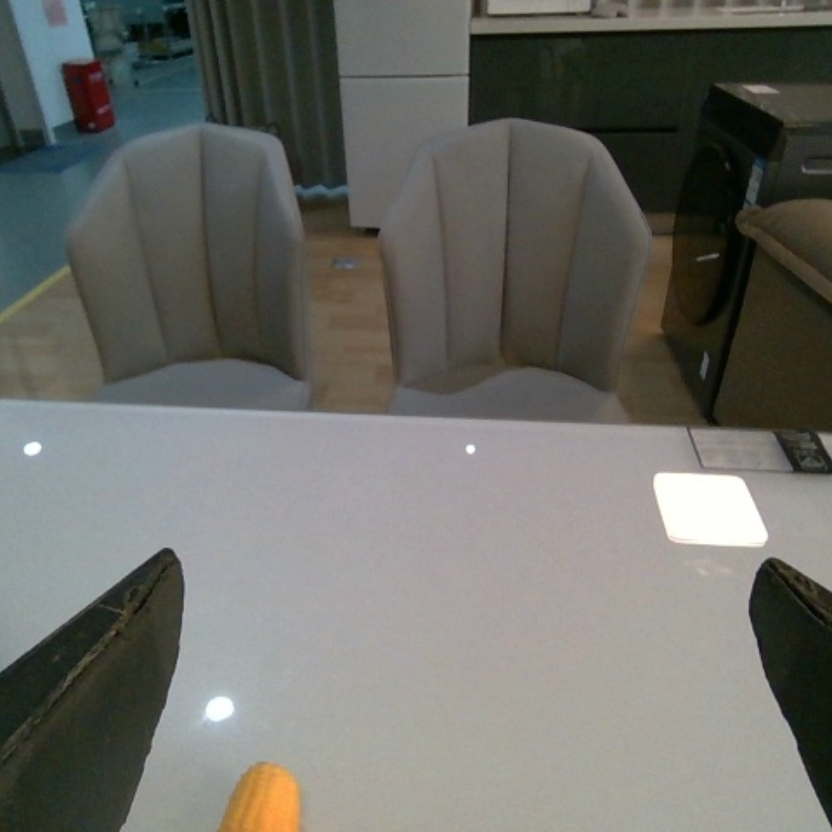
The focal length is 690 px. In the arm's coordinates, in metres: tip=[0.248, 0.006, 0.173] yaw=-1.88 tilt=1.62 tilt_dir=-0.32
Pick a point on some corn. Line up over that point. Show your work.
Corn: at (264, 805)
Where the gripper would land: below the image
Gap right in the image: about -0.095 m
Gap up in the image: about 0.157 m
Image right, in the arm's axes = (cos(yaw), sin(yaw)) = (cos(-1.88), sin(-1.88)) = (-0.304, -0.953)
Image up, in the arm's axes = (-sin(yaw), cos(yaw)) = (0.953, -0.304)
Move = gap right * image right + gap up * image up = -0.095 * (-0.304, -0.953) + 0.157 * (0.953, -0.304) = (0.179, 0.043) m
Target = tip + move = (0.248, 0.006) + (0.179, 0.043) = (0.427, 0.049) m
Distance to move = sqrt(0.179^2 + 0.043^2) = 0.184 m
Lined up before the move (within 0.02 m)? 0.184 >= 0.02, so no
